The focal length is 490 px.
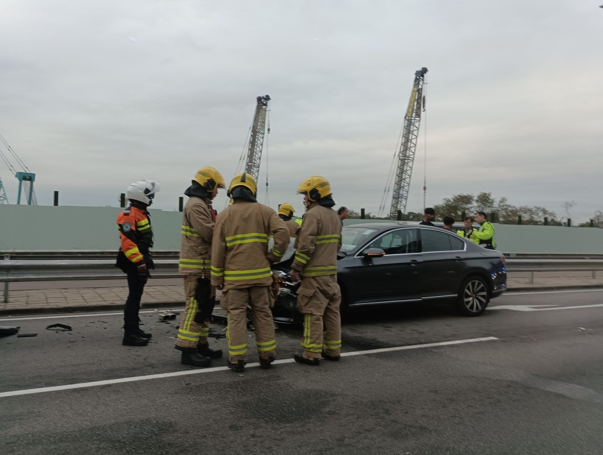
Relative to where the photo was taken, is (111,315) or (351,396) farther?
(111,315)

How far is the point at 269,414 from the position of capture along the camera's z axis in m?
3.92

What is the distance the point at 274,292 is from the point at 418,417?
2.07 m

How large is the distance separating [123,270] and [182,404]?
2.41 meters

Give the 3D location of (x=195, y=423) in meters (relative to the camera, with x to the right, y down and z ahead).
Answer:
(-0.81, 1.49, 3.72)

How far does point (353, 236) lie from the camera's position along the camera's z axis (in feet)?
26.1

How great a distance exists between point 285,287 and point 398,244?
85.0 inches

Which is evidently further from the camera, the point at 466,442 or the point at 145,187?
the point at 145,187

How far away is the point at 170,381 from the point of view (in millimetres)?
4711

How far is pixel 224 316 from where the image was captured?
7441 millimetres

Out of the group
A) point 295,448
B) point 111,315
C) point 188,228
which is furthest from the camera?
point 111,315

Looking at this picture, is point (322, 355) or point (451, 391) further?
point (322, 355)

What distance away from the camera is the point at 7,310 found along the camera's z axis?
24.7 ft

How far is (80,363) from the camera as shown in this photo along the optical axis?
17.0 feet

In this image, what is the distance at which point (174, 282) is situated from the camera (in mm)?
12109

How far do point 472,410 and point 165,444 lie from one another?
98.5 inches

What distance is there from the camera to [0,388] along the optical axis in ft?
14.3

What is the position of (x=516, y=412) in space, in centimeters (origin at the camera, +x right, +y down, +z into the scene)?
(180, 155, 412)

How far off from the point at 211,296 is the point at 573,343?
4.99 meters

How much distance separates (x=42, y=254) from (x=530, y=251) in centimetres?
2442

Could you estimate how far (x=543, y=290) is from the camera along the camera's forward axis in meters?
12.7

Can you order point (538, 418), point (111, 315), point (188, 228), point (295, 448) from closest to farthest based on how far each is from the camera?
point (295, 448) < point (538, 418) < point (188, 228) < point (111, 315)

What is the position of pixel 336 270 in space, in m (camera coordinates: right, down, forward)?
(0.41, 0.50, 5.74)
